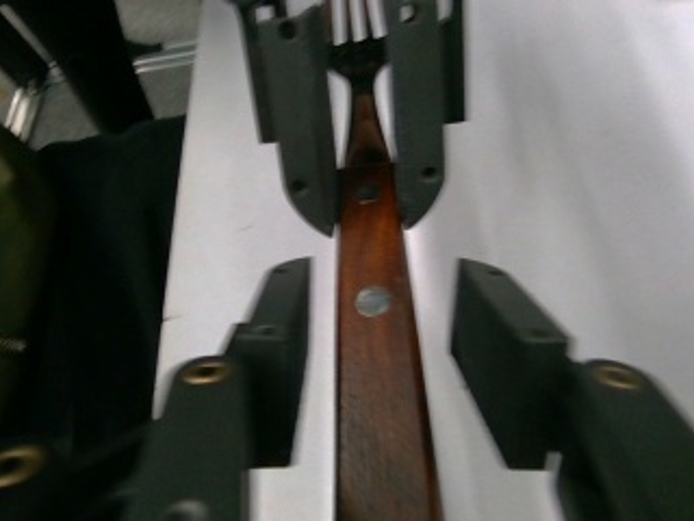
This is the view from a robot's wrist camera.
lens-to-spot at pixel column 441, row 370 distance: 149 mm
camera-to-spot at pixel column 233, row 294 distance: 171 mm
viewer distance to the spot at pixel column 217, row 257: 178 mm
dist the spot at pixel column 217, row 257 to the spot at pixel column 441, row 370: 91 mm
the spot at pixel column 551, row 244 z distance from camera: 164 mm
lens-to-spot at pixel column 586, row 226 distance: 165 mm
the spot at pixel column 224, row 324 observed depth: 167 mm
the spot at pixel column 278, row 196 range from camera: 187 mm
